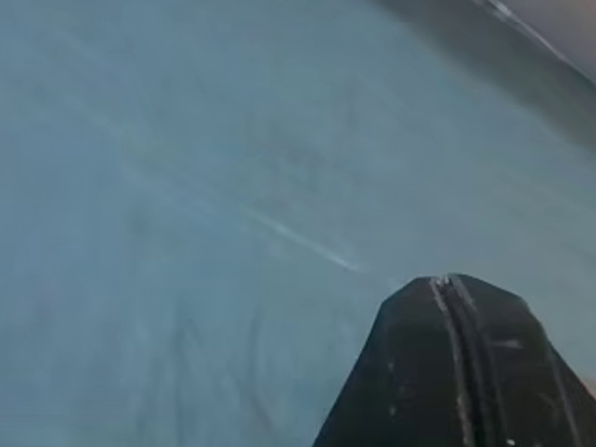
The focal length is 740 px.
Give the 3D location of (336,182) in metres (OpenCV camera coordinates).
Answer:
(0.015, -0.015, 0.277)

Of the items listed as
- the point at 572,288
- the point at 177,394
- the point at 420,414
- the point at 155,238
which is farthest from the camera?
the point at 572,288

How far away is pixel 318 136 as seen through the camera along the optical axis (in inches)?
11.62

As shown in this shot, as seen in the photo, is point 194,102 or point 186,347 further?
point 194,102

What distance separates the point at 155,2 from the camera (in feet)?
0.965

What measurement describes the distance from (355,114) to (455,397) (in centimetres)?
27.2

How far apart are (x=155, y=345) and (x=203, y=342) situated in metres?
0.014

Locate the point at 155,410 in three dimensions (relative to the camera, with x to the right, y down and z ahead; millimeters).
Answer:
(-31, 41, 163)

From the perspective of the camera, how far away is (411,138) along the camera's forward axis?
0.347 metres

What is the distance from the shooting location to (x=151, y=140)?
0.231 metres

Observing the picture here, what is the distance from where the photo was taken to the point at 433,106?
0.393 m

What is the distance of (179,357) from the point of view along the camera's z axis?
177 mm

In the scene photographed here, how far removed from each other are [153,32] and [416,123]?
145mm

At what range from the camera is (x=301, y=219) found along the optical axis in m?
0.248

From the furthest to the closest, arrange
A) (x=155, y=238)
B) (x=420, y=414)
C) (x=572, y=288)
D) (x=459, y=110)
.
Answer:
(x=459, y=110)
(x=572, y=288)
(x=155, y=238)
(x=420, y=414)

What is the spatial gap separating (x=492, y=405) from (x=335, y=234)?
0.616 feet

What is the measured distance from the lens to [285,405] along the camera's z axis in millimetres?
185

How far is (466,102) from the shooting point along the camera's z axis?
0.431 meters

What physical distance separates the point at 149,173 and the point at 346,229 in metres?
0.075

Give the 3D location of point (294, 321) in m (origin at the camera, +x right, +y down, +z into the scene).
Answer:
(-0.001, 0.028, 0.210)

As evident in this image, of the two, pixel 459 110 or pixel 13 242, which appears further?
pixel 459 110

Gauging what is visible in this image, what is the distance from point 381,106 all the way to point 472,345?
0.946ft

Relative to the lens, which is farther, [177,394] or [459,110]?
[459,110]
